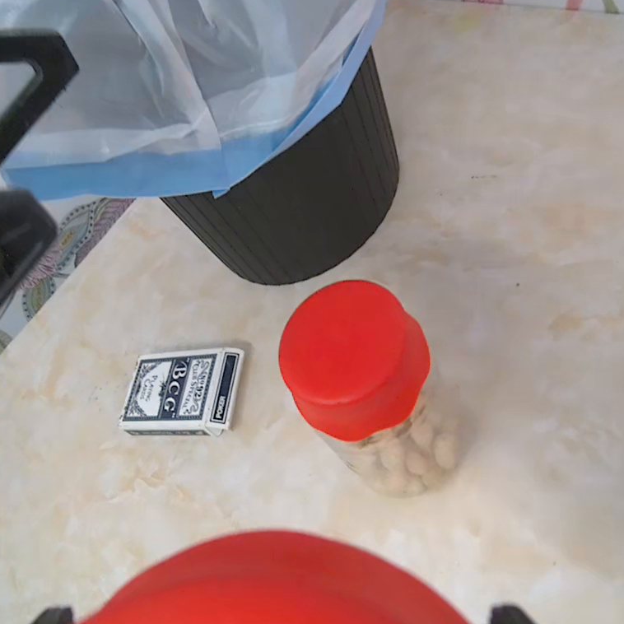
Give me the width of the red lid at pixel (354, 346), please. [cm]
6.6 cm
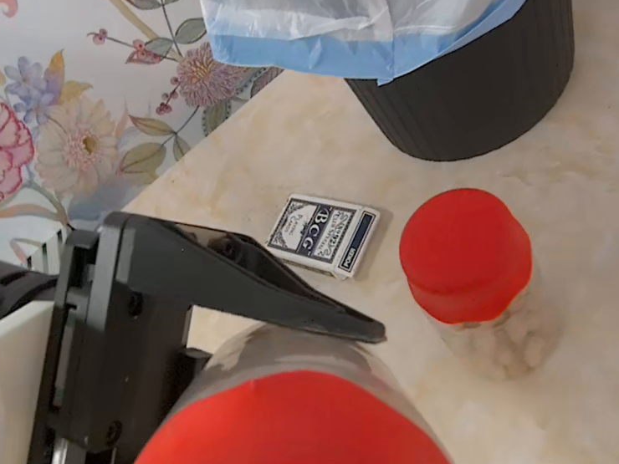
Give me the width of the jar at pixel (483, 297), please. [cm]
6.4 cm
